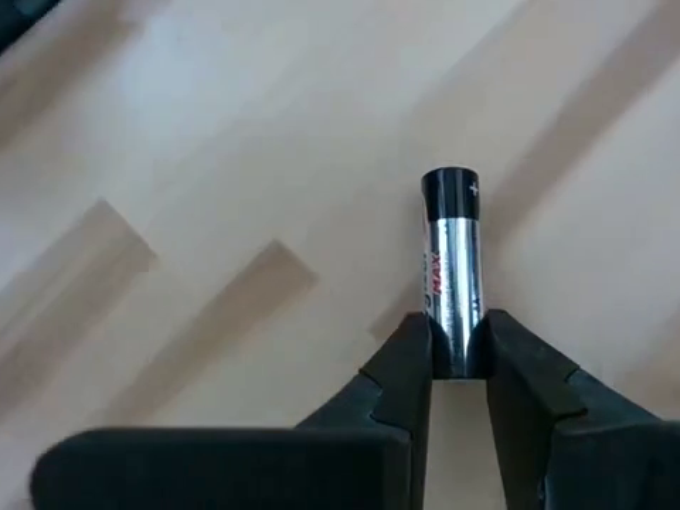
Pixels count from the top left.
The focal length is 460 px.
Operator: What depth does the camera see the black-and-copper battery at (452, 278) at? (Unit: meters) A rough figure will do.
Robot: 0.10 meters
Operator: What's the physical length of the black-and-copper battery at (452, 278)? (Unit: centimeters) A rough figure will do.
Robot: 5 centimeters
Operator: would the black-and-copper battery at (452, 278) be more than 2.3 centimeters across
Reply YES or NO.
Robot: NO
